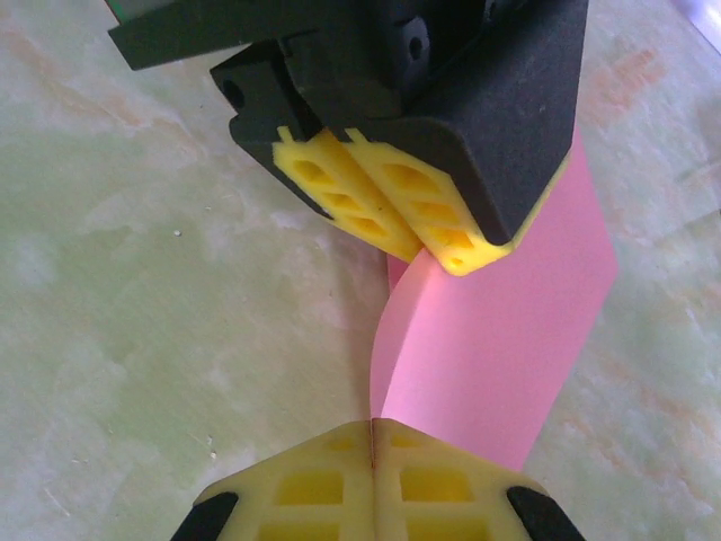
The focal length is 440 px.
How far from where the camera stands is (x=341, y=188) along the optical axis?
0.327ft

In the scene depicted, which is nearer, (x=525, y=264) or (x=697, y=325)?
(x=525, y=264)

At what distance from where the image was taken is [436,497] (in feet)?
0.239

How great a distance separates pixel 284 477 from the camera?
7.0cm

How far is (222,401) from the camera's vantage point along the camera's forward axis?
0.423 feet

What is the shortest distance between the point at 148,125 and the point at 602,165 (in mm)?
253

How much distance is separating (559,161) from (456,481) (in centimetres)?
7.2

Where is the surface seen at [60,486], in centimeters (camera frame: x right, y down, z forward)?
(-7.4, 5.3, 10.6)

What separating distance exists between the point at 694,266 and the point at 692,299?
1.09 inches

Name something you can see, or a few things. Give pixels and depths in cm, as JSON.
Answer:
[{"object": "paper", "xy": [507, 339], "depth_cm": 16.4}]

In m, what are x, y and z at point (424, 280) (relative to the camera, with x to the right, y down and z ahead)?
(0.017, 0.002, 0.123)

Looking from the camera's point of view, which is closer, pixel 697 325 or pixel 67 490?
pixel 67 490

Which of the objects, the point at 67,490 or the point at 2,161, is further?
the point at 2,161

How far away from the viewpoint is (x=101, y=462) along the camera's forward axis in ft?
0.365

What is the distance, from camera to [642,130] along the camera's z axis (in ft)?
1.023

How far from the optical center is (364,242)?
0.564ft

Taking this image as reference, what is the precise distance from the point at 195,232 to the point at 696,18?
57.4 centimetres

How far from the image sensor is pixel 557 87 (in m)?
0.089
